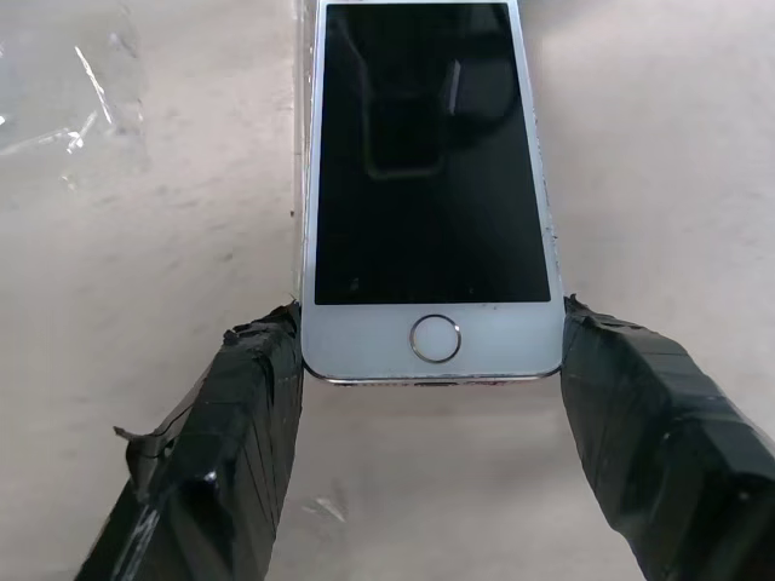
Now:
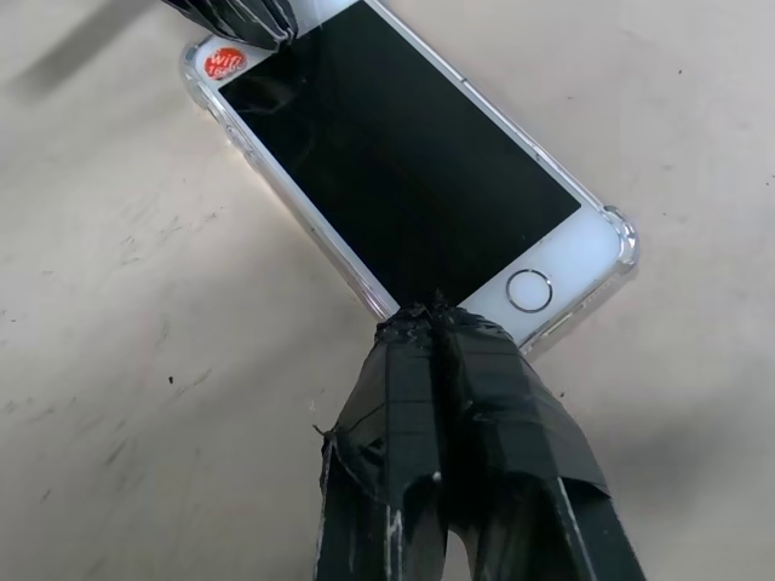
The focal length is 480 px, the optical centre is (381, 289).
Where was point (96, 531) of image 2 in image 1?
[202, 329]
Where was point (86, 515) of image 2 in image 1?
[199, 315]
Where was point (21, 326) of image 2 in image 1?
[187, 160]
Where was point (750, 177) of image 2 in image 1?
out of view
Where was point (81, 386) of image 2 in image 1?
[220, 223]
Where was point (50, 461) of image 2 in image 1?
[182, 268]
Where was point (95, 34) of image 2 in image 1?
out of view
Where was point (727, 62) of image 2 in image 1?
out of view
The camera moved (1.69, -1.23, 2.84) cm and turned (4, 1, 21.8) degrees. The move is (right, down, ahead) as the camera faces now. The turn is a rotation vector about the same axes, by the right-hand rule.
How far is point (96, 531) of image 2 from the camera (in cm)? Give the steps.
Match in image 1: (202, 329)
Lens distortion: small
Without the rotation = (202, 329) rotated by (-4, -1, -21.8) degrees = (225, 429)
Disparity in x = 225 − 96 = 129 px
Pixels from centre = 225 − 381 = -156 px
Depth = (focal length × move right − pixels from centre × move ahead) ÷ disparity = (480 × 1.69 − (-156) × 2.84) ÷ 129 = (811.2 − (-443.04)) ÷ 129 = 1254.24 ÷ 129 = 9.7 cm
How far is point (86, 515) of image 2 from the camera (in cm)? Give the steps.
Match in image 1: (199, 315)
Lens distortion: small
Without the rotation = (199, 315) rotated by (-4, -1, -21.8) degrees = (217, 417)
Disparity in x = 217 − 86 = 131 px
Pixels from centre = 217 − 381 = -164 px
Depth = (focal length × move right − pixels from centre × move ahead) ÷ disparity = (480 × 1.69 − (-164) × 2.84) ÷ 131 = (811.2 − (-465.76)) ÷ 131 = 1276.96 ÷ 131 = 9.7 cm
